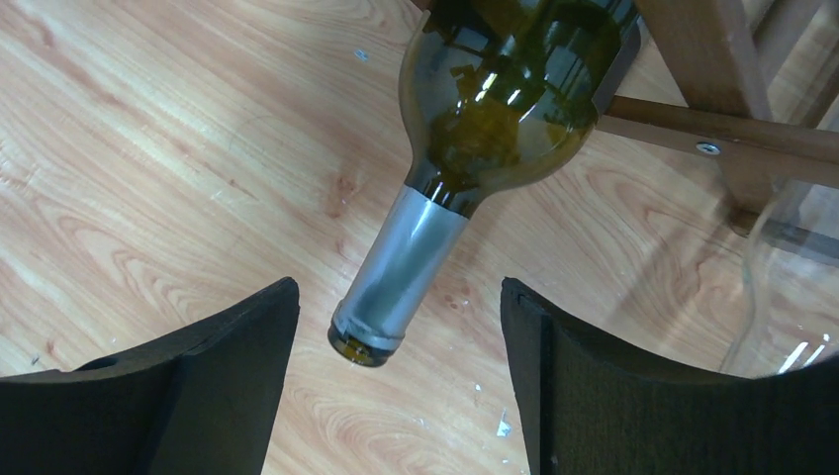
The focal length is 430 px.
The bottle at pixel (516,63): left or right of the hand?
=> Right.
how far forward along the approach axis is the bottle at pixel (516,63) relative to the finger tips
(in centimeters)
=> Approx. 4.7cm.
